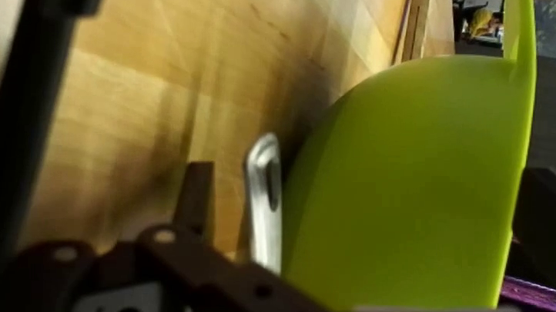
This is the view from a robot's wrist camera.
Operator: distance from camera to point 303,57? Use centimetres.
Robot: 23.3 cm
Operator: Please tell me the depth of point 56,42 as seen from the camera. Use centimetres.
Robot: 8.6 cm
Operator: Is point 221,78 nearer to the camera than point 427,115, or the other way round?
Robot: point 221,78
